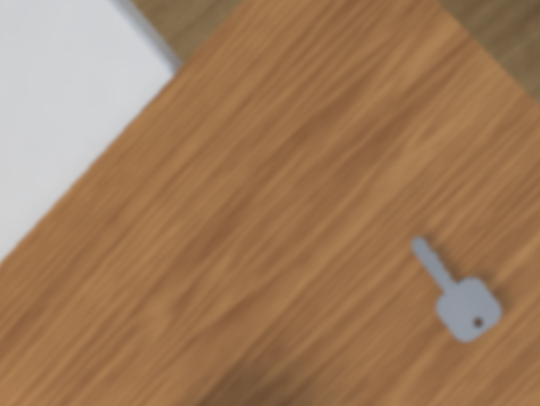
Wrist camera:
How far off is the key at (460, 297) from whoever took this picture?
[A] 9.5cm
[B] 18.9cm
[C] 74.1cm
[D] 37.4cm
D
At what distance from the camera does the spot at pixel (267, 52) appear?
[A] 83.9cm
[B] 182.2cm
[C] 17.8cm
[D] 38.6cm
D
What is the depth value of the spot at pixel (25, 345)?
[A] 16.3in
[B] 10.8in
A
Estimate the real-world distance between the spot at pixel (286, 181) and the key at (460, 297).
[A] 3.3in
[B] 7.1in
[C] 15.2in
A
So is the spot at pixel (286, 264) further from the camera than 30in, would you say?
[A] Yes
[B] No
B
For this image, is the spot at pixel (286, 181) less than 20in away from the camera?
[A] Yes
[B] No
A
